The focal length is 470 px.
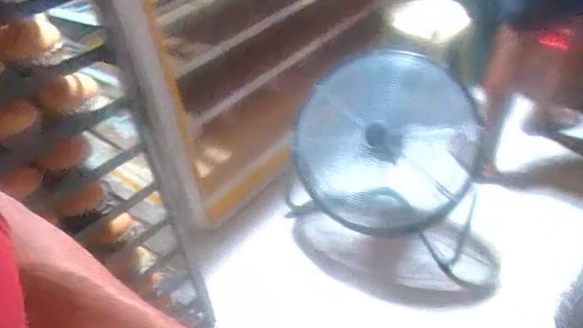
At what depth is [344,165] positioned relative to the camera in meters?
1.524

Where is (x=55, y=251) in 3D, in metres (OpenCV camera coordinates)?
(-0.165, 0.061, 0.326)

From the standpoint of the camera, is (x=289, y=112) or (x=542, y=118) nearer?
(x=289, y=112)

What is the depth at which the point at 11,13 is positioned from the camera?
2.320ft

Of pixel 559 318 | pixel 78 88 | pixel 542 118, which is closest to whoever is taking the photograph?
pixel 559 318

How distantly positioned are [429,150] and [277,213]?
608 millimetres

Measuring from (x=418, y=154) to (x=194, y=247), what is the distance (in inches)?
34.31

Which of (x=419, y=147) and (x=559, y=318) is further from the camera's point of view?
(x=419, y=147)

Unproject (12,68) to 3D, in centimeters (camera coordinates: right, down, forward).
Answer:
(-44.6, -15.3, 74.7)

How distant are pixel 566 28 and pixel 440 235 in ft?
2.960

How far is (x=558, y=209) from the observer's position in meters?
1.649

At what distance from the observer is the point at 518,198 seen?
1.687 metres

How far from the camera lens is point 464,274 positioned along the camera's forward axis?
1408 millimetres

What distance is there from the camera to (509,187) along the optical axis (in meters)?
1.693

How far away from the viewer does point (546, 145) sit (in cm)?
199.1

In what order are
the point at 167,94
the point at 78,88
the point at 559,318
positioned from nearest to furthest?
the point at 559,318 < the point at 78,88 < the point at 167,94

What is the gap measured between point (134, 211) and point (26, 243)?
2.357 ft

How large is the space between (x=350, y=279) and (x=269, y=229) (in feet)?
1.075

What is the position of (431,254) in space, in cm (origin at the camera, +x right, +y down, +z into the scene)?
(43.7, 28.4, 145.7)

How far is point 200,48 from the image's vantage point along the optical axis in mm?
1460

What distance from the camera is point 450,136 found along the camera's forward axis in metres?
1.691

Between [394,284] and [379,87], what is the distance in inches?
25.29
